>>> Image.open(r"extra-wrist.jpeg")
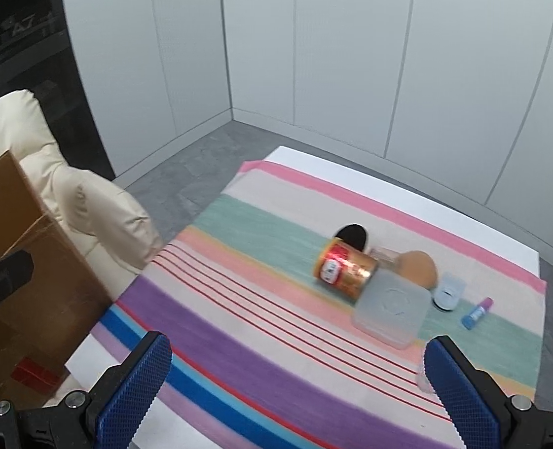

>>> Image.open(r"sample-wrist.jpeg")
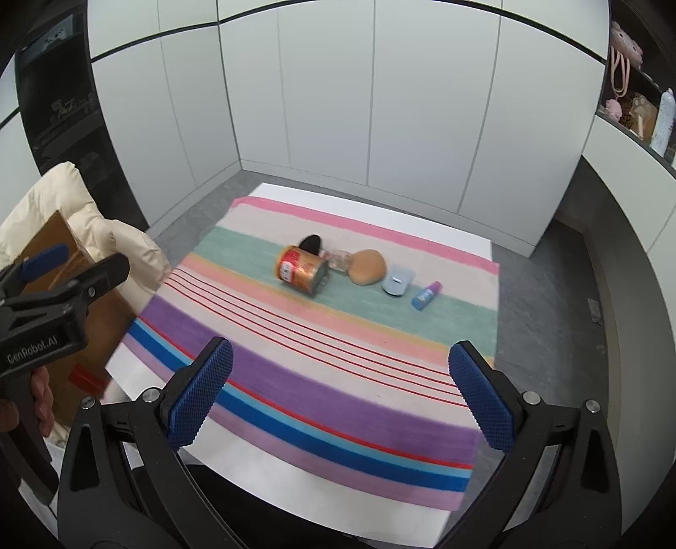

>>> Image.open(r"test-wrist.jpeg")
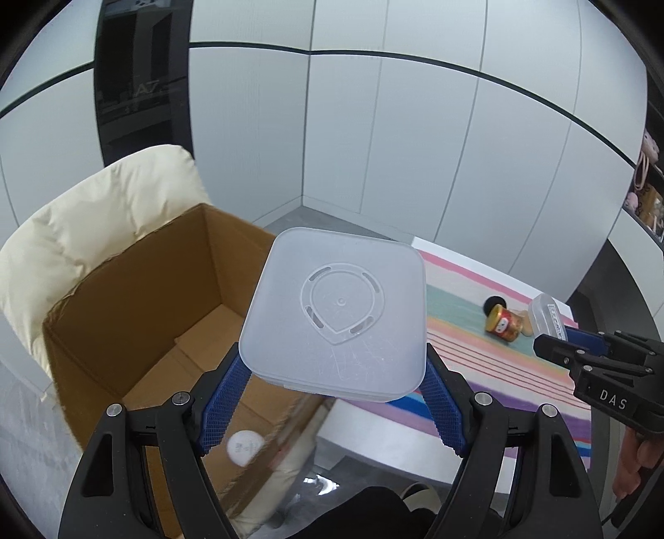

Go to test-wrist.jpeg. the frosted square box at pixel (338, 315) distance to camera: 11.0cm
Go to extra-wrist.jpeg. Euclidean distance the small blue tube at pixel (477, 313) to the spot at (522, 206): 90.9cm
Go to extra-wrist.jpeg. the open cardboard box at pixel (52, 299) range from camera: 28.1cm
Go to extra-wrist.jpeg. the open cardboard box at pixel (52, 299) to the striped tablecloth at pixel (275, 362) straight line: 27.7cm
